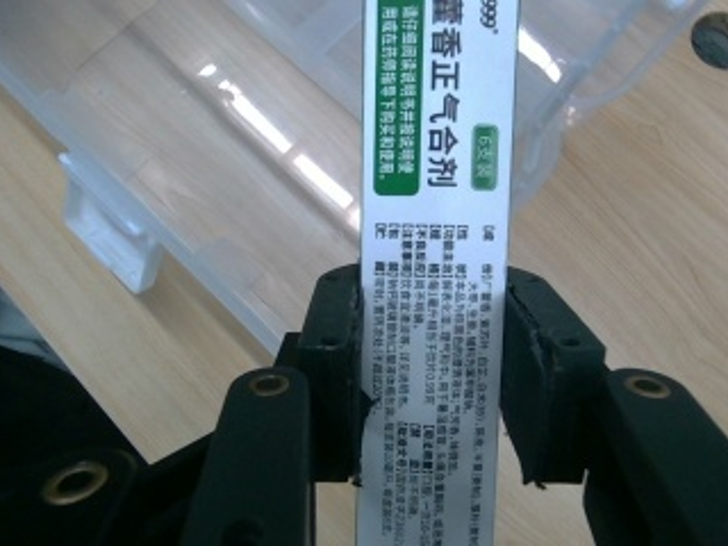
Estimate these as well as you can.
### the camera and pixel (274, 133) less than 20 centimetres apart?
No

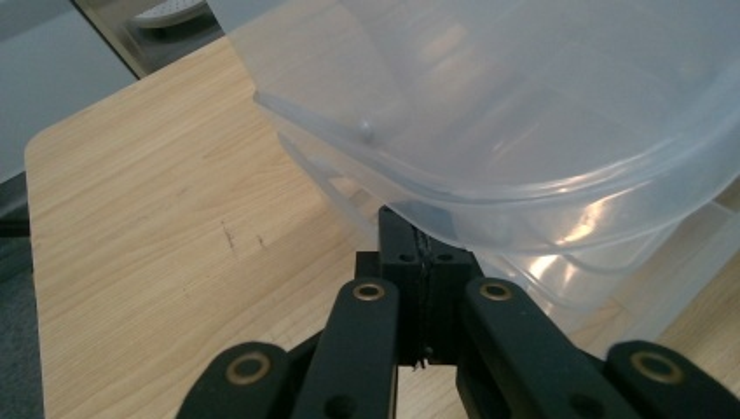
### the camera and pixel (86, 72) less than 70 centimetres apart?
No

